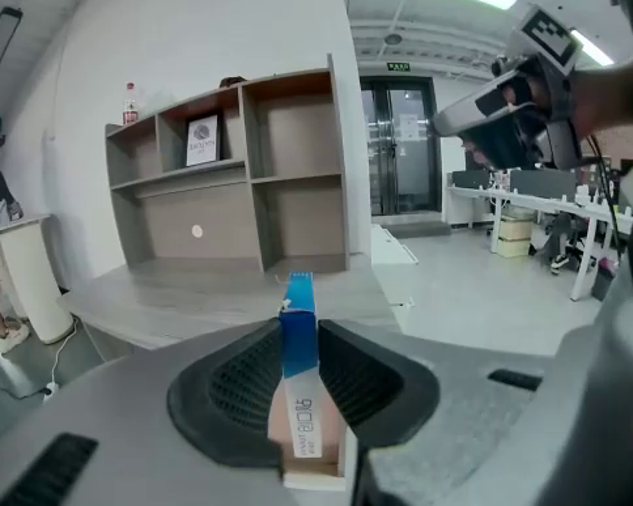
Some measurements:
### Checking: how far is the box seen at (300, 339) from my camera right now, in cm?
approx. 11.2 cm

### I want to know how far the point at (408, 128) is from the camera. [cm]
approx. 268.6 cm

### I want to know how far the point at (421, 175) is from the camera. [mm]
approx. 2951 mm

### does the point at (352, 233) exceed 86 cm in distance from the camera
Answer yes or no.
no

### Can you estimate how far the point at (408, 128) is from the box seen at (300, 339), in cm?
approx. 360.3 cm

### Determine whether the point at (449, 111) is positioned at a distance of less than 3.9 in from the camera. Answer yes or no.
no

